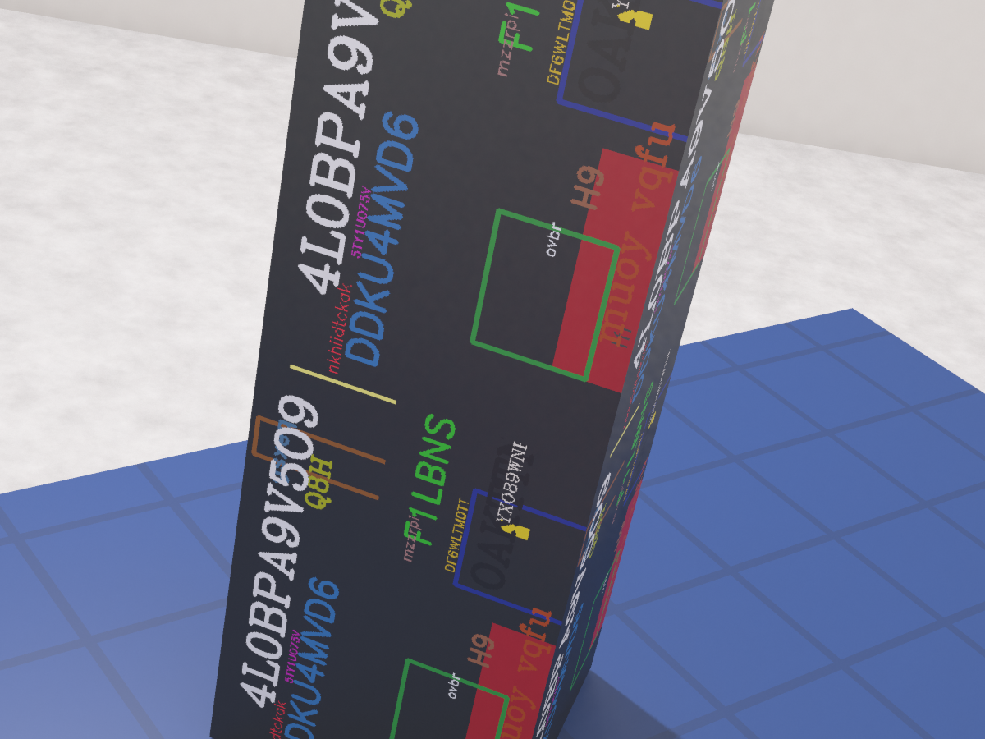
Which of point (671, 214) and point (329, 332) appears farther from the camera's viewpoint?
point (329, 332)

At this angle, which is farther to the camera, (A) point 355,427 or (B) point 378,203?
(A) point 355,427

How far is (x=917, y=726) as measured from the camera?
39.9cm

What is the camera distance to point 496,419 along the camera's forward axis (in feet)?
0.960

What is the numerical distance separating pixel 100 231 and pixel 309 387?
6.878 feet

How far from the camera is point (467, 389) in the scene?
29.2 centimetres

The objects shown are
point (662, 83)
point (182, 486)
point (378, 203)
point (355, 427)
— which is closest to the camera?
point (662, 83)

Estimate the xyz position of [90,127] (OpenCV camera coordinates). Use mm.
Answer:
(-649, -391, 2630)

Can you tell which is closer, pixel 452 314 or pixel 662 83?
pixel 662 83

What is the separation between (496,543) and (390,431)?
0.029m

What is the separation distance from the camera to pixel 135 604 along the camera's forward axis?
0.385m

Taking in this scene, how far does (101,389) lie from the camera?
196.9 centimetres

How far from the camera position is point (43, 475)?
1.798 metres

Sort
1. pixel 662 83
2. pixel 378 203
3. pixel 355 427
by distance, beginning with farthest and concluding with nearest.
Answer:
pixel 355 427 > pixel 378 203 > pixel 662 83

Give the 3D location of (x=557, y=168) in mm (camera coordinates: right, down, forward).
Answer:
(11, -33, 268)

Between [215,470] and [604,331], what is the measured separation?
0.188 metres

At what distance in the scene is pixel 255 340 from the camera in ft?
7.016

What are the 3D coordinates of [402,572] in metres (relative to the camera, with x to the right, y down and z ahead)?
(-0.017, 0.039, 0.314)

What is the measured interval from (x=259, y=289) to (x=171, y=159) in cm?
43.0

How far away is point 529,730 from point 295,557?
5.7cm

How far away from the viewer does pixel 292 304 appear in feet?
0.973

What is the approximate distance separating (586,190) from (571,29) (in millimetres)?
27

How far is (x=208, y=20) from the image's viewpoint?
3.039m
